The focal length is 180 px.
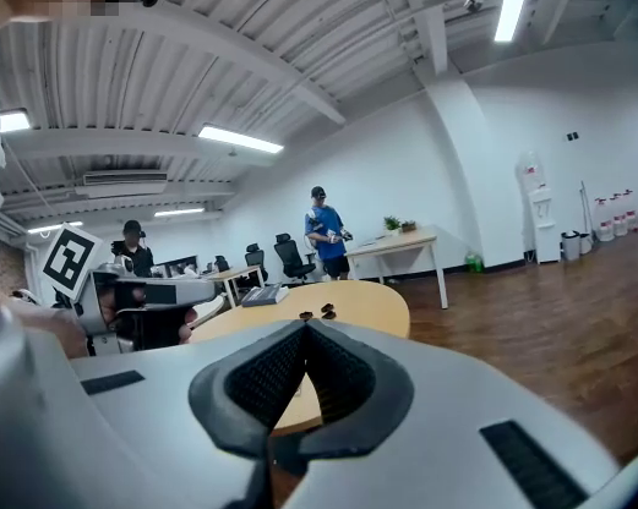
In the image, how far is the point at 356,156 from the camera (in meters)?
2.66

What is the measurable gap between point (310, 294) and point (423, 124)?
2705mm

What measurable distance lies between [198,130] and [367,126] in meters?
2.60

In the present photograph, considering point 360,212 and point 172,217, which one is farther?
point 172,217

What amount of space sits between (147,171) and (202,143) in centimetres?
111.7

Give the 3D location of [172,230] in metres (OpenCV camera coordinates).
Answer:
(-4.094, -0.557, 4.259)

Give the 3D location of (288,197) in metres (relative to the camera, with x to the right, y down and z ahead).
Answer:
(-0.621, -1.153, 3.591)

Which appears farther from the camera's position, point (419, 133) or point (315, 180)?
point (315, 180)

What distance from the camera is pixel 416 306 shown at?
1.95m

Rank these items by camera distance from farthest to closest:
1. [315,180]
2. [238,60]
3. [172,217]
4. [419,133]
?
[172,217] > [315,180] > [419,133] > [238,60]

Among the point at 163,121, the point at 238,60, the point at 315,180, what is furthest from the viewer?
the point at 315,180

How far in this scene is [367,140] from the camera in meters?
2.49

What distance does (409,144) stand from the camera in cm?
222.3

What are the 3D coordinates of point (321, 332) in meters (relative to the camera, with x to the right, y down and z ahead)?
(0.002, 0.042, 0.097)

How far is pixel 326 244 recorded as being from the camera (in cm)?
222.7

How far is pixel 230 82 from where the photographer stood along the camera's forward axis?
4.649 feet

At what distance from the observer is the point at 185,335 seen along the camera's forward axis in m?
0.18

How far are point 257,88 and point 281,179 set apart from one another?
6.424 feet

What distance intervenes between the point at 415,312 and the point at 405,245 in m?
0.73

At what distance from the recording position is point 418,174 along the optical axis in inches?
90.51

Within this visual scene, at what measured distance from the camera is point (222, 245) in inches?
212.51

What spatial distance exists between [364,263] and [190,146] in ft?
10.85

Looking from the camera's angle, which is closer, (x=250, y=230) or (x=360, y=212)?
(x=360, y=212)
